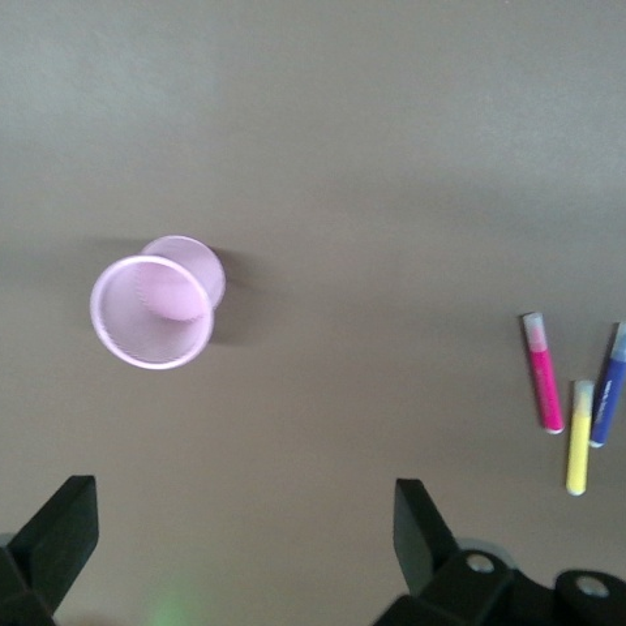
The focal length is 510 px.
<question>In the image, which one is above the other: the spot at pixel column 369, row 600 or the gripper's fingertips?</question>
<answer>In the image, the gripper's fingertips are above the spot at pixel column 369, row 600.</answer>
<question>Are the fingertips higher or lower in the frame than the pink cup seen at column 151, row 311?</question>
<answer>The fingertips are lower in the frame.</answer>
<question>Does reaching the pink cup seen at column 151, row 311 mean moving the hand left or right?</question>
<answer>Left, that's it.</answer>
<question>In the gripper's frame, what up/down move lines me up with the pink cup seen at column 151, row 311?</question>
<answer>Shift 4.2 centimetres up.</answer>
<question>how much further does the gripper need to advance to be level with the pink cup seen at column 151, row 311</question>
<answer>The pink cup seen at column 151, row 311: 31.2 centimetres.</answer>
